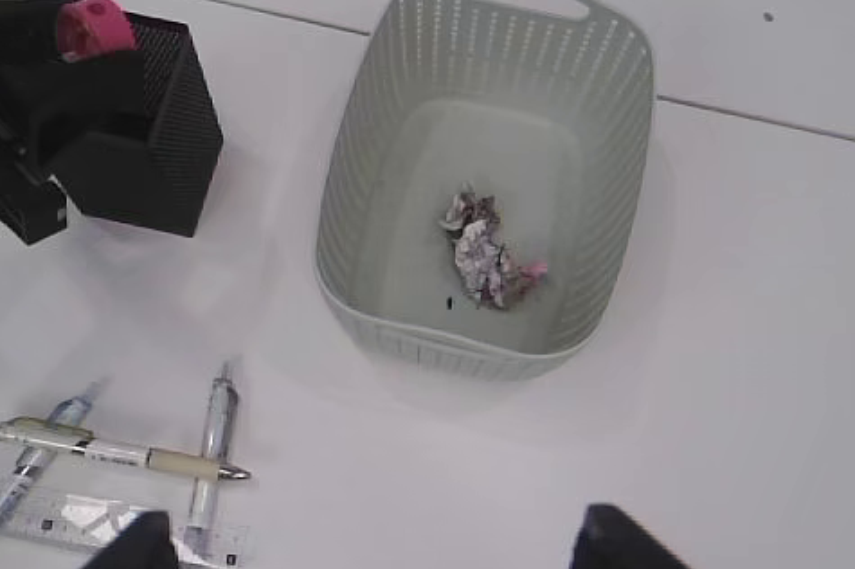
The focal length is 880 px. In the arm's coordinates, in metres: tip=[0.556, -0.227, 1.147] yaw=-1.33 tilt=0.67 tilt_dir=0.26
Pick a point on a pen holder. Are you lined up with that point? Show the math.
Pen holder: pixel (141, 170)
Going straight down, the gripper lands at: (364, 560)
Offset right in the image: about -0.116 m
Offset up in the image: about 0.199 m
Image right, in the arm's axes = (cos(yaw), sin(yaw)) = (cos(-1.33), sin(-1.33)) = (0.238, -0.971)
Image up, in the arm's axes = (-sin(yaw), cos(yaw)) = (0.971, 0.238)
Move = offset right * image right + offset up * image up = -0.116 * (0.238, -0.971) + 0.199 * (0.971, 0.238) = (0.166, 0.160) m
New position = tip + move = (0.556, -0.227) + (0.166, 0.160) = (0.722, -0.067) m
Length of the move = sqrt(0.166^2 + 0.160^2) = 0.231 m
Lined up (within 0.02 m)? 0.231 >= 0.02, so no
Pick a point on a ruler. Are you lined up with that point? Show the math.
Ruler: pixel (83, 524)
Going straight down, the gripper lands at: (364, 560)
Offset right in the image: about -0.151 m
Offset up in the image: about 0.021 m
Image right, in the arm's axes = (cos(yaw), sin(yaw)) = (cos(-1.33), sin(-1.33)) = (0.238, -0.971)
Image up, in the arm's axes = (-sin(yaw), cos(yaw)) = (0.971, 0.238)
Move = offset right * image right + offset up * image up = -0.151 * (0.238, -0.971) + 0.021 * (0.971, 0.238) = (-0.016, 0.152) m
New position = tip + move = (0.556, -0.227) + (-0.016, 0.152) = (0.540, -0.075) m
Length of the move = sqrt((-0.016)^2 + 0.152^2) = 0.153 m
Lined up (within 0.02 m)? 0.153 >= 0.02, so no
